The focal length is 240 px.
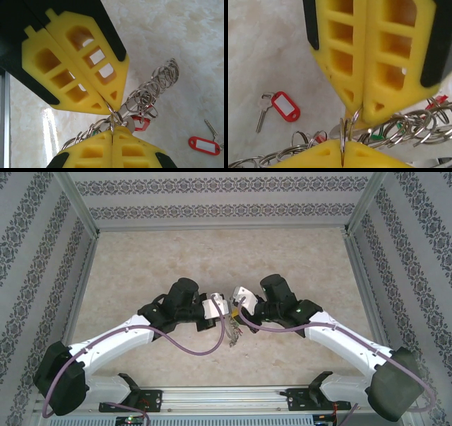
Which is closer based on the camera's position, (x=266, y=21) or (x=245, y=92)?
(x=245, y=92)

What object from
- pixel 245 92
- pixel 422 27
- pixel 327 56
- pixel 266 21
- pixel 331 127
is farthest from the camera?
pixel 266 21

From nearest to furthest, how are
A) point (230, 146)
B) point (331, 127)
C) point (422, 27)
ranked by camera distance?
point (422, 27) < point (331, 127) < point (230, 146)

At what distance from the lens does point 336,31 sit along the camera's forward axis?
0.085 meters

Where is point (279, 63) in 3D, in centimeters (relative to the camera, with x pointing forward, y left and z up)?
(34.6, 8.7, 2.9)

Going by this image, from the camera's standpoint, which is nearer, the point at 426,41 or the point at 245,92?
the point at 426,41

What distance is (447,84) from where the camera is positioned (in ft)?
0.872

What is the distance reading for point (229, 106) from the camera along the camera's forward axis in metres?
0.340

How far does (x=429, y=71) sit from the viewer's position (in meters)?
0.069

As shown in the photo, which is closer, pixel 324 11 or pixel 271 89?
pixel 324 11

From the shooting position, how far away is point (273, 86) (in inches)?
13.09

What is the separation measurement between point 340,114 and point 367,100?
20.0 cm

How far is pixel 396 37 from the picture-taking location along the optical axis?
7.5cm

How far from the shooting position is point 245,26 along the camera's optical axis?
0.400m

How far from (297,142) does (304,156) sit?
0.717 feet

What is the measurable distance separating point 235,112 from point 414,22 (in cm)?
31.6

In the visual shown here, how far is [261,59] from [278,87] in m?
0.061

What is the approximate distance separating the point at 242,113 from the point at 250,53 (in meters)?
0.095

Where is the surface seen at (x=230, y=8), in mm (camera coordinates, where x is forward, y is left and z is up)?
(432, 200, 137)

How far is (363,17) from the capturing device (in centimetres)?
7.2

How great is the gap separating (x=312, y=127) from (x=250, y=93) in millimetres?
110

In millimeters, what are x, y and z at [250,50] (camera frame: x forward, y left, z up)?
(373, 138, 52)

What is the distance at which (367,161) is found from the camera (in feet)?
0.251
